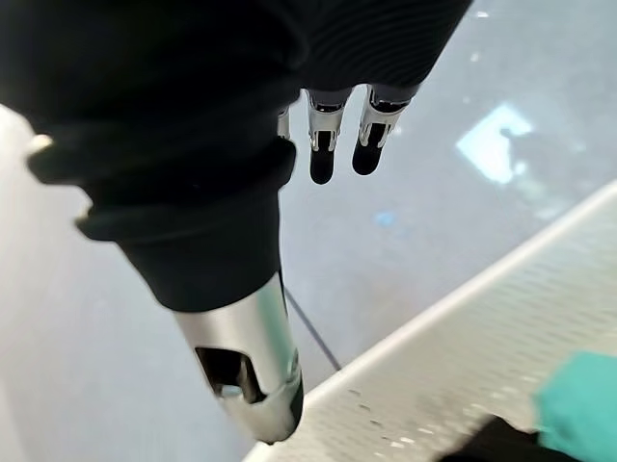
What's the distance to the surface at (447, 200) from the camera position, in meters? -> Somewhere near 0.467 m.
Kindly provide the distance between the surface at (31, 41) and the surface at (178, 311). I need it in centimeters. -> ~5.0 cm
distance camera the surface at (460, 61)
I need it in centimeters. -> About 48.5 cm.
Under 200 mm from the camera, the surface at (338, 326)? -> No.
